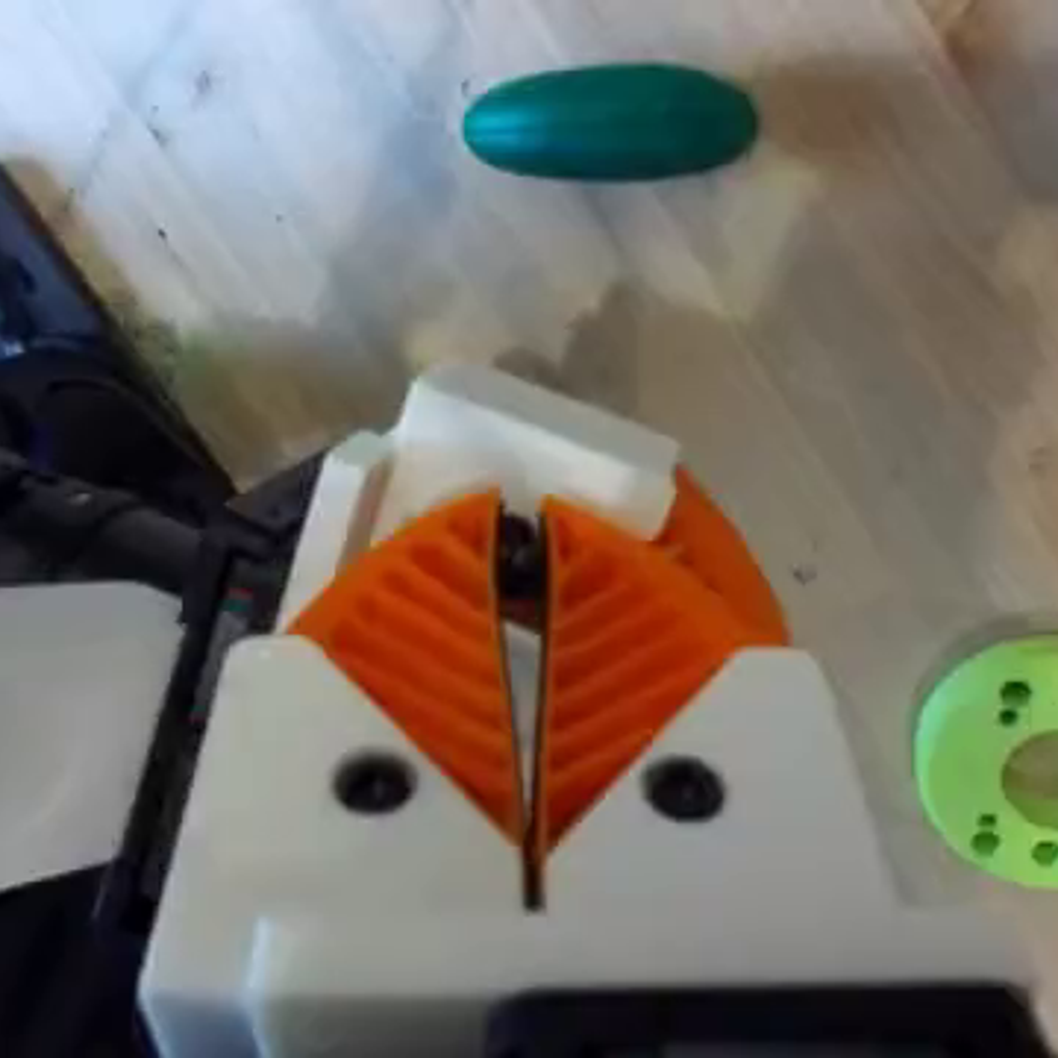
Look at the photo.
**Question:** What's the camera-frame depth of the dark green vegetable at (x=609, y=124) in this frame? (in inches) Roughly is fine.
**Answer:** 13in

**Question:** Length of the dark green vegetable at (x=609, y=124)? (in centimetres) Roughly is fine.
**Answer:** 9cm

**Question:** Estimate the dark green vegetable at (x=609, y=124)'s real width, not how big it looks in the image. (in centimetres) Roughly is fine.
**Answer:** 3cm

